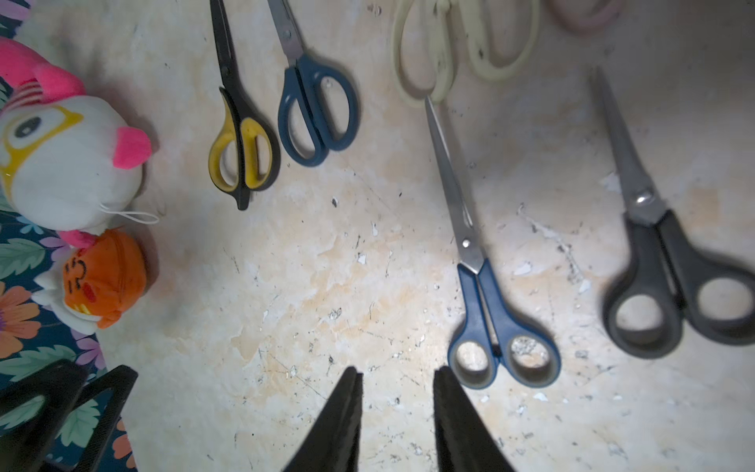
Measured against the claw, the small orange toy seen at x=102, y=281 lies left.
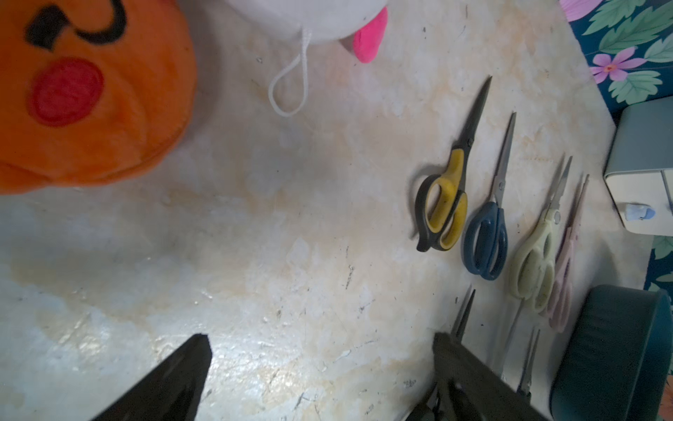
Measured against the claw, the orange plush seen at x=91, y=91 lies left.
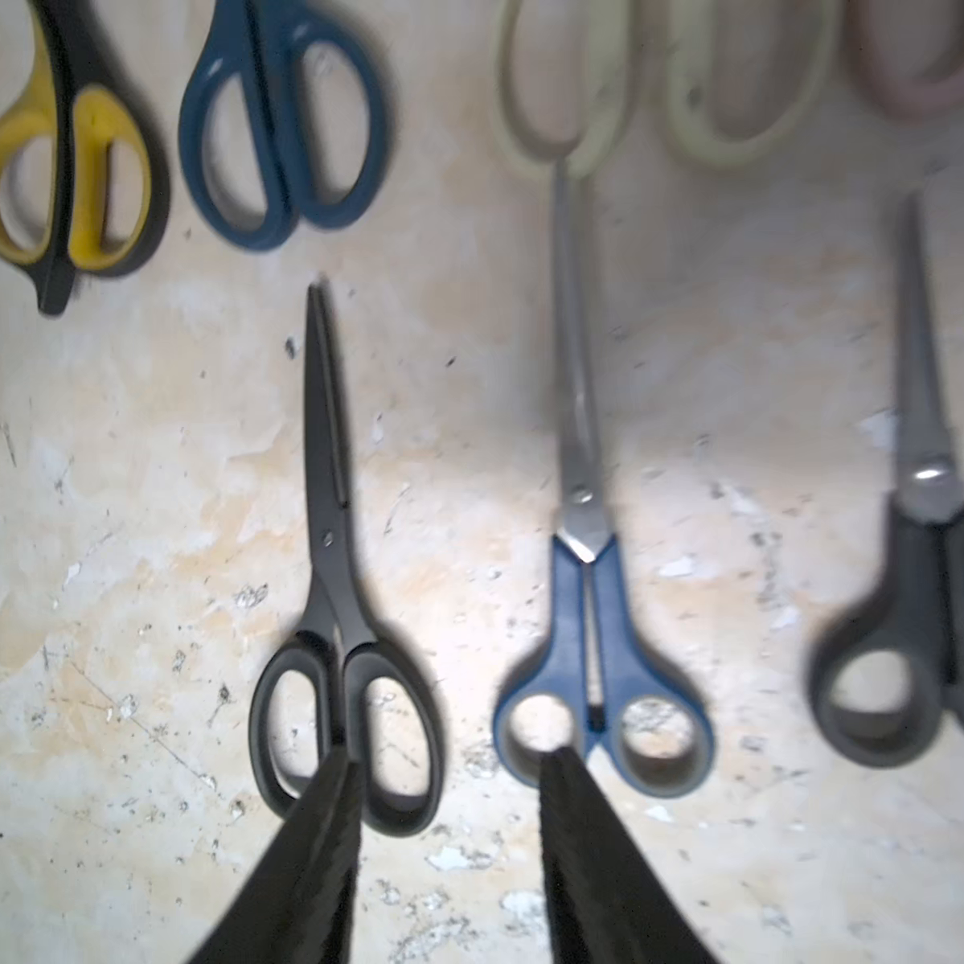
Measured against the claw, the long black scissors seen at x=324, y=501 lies left.
